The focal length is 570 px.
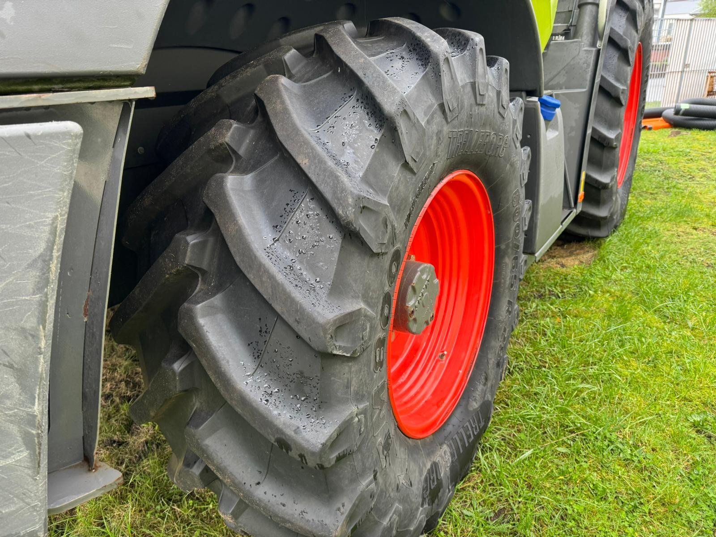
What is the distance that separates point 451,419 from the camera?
1.64m

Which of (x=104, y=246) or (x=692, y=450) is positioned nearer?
(x=104, y=246)

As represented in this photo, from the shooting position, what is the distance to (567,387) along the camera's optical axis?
81.5 inches

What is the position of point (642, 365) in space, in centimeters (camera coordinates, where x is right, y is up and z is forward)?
(108, -37, 218)

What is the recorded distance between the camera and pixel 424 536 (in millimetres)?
1514

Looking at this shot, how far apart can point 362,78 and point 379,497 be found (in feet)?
2.71

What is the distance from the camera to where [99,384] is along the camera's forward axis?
870mm

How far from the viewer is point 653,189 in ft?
14.0

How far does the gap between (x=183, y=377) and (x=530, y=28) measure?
138cm

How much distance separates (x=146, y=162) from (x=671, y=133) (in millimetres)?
6423

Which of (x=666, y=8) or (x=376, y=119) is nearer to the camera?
(x=376, y=119)

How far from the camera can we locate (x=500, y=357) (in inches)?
71.6

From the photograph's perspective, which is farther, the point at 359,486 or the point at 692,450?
the point at 692,450

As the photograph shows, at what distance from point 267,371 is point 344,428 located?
17 cm

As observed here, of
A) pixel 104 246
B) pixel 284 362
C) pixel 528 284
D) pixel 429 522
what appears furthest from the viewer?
pixel 528 284

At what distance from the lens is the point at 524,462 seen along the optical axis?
1757 millimetres

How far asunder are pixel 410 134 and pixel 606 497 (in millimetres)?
1243

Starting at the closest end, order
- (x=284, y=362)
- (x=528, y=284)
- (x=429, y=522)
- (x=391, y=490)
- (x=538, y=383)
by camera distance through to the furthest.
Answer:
(x=284, y=362), (x=391, y=490), (x=429, y=522), (x=538, y=383), (x=528, y=284)

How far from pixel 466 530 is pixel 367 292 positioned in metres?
0.90

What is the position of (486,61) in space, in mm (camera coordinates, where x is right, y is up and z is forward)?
(311, 502, 1392)

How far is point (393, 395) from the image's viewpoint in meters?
1.50

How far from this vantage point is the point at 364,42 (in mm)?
1138

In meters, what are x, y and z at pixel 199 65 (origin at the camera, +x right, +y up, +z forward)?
(-0.39, 0.50, 1.42)
